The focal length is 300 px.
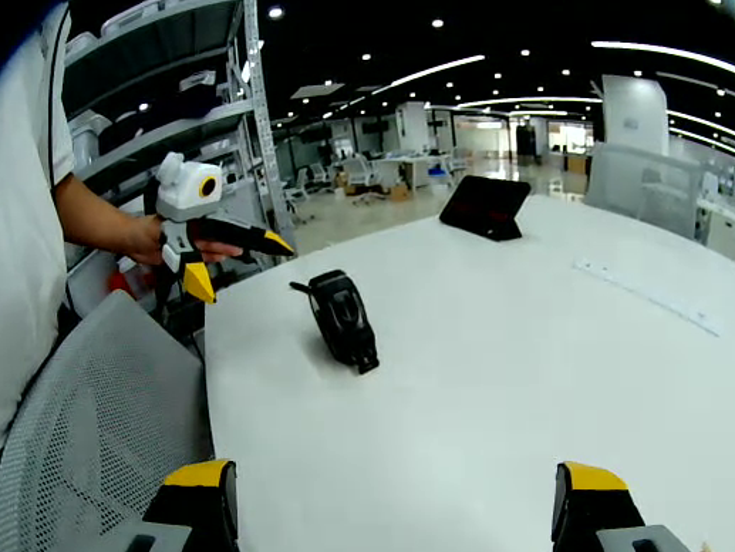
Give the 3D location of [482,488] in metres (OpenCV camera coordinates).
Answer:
(0.076, 0.143, 0.156)

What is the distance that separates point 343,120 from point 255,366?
238.75 inches

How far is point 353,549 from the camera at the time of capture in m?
0.133

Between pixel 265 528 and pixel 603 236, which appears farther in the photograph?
pixel 603 236

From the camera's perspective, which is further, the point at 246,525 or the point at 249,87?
the point at 249,87

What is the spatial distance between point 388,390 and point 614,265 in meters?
0.441

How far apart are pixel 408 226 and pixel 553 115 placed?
20.191ft

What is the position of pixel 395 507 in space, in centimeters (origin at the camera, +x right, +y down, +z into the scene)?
(1.6, 15.4, 15.8)

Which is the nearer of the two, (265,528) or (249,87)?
(265,528)

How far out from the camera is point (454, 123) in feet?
17.215

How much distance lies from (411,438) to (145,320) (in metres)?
0.346

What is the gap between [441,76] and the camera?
4754mm

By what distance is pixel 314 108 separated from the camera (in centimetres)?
526.9

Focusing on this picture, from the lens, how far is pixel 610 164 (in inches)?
30.95

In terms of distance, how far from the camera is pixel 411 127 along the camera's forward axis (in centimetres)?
533.8

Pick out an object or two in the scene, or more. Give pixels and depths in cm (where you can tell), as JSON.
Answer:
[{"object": "tape measure", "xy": [343, 319], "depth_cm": 30.1}, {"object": "mesh chair", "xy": [87, 426]}]

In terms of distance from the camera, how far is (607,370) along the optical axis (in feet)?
0.701

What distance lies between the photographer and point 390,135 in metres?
5.597
